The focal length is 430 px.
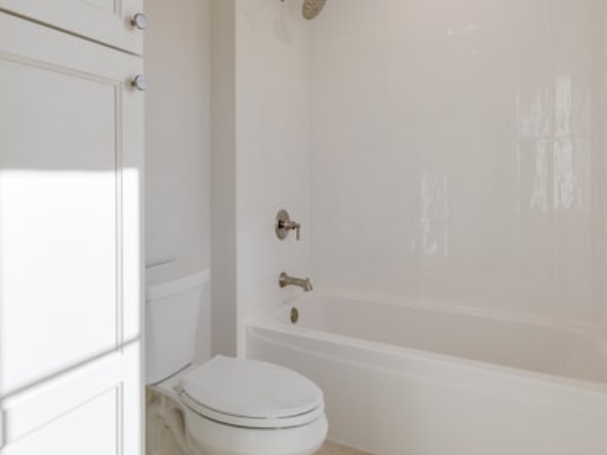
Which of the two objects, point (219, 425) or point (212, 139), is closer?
point (219, 425)

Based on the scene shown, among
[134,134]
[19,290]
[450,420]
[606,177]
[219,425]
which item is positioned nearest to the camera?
[19,290]

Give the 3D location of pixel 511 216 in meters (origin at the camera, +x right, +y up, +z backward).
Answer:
(1.02, 0.07, -2.32)

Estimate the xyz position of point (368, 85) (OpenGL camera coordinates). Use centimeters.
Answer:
(37, 84, -254)

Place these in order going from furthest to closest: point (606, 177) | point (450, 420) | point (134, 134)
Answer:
point (606, 177), point (450, 420), point (134, 134)

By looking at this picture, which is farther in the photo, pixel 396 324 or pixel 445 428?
pixel 396 324

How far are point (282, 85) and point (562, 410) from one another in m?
1.86

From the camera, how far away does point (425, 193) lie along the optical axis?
2.46 m

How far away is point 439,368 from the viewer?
1811mm

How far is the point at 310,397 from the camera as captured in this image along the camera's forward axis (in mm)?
1384

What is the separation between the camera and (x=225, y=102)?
1943 millimetres

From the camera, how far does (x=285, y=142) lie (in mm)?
2431

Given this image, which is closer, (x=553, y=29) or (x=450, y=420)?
(x=450, y=420)

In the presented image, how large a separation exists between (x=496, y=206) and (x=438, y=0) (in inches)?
44.7

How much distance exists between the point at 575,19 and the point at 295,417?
7.17 ft

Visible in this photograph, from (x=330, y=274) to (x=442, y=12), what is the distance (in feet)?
5.25

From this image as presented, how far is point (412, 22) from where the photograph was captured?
7.90 ft

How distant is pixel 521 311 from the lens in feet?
7.72

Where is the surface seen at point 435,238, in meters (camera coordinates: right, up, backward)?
(0.70, -0.05, -2.47)

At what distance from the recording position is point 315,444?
1.35 metres

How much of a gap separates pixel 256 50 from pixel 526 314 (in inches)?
74.0

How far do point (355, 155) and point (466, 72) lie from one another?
0.72 m

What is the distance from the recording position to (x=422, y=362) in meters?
1.83
